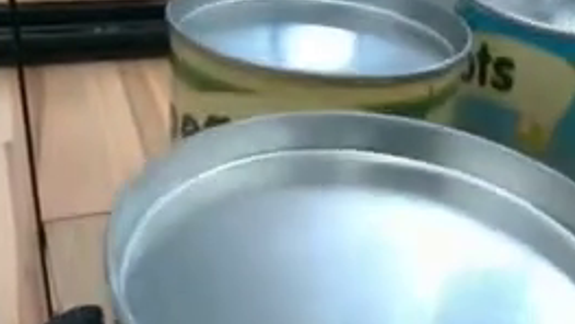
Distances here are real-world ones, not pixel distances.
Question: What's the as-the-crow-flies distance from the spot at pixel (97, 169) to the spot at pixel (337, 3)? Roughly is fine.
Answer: 22 cm

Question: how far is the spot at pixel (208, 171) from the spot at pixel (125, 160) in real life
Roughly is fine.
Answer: 28 cm

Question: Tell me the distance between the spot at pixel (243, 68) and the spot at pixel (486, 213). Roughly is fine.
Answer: 6 cm

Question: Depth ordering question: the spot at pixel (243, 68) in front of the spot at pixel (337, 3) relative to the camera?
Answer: yes

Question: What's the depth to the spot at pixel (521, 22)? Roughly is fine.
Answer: 17 cm

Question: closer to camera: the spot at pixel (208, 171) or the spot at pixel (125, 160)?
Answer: the spot at pixel (208, 171)

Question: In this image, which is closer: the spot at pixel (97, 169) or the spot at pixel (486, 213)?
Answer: the spot at pixel (486, 213)

